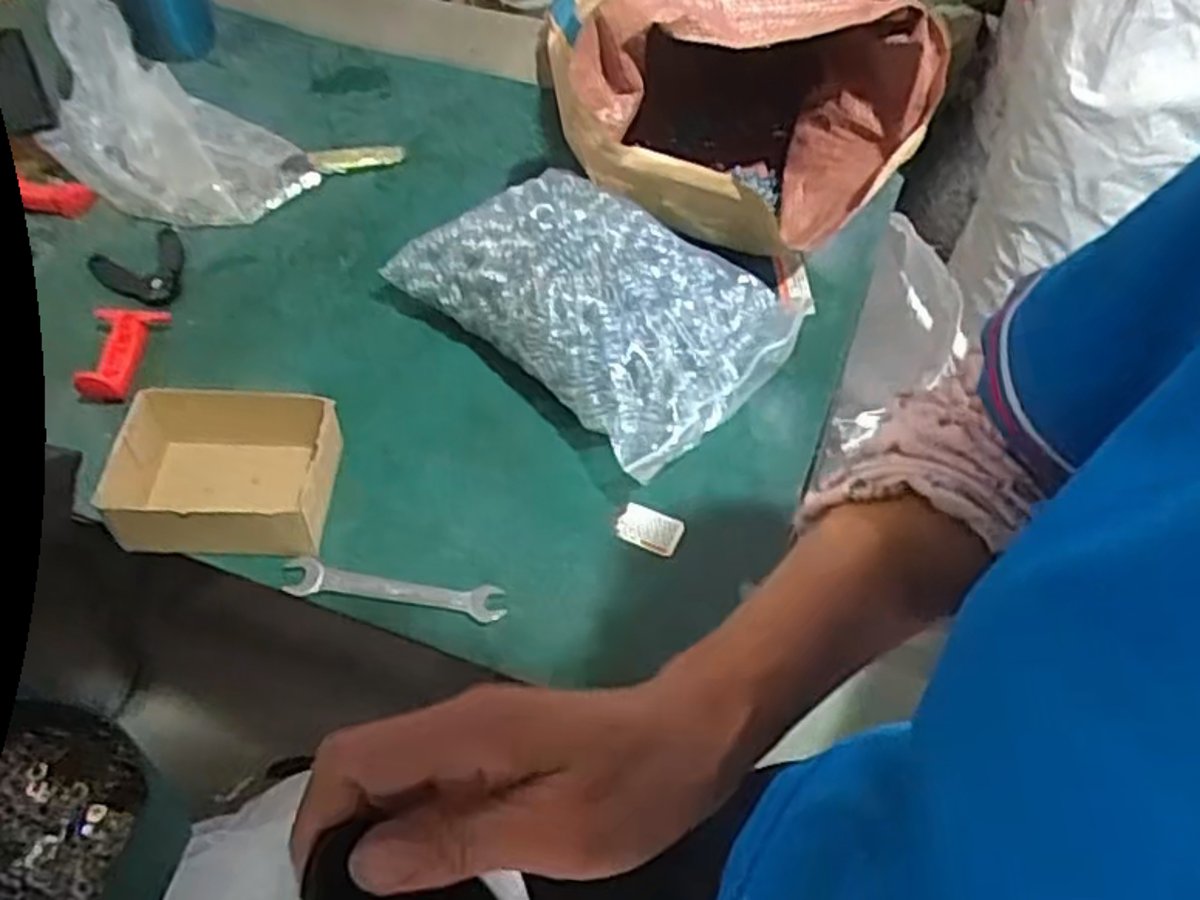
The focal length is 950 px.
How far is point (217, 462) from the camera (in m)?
0.567
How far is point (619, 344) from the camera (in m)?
0.631
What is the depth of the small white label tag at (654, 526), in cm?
63.1
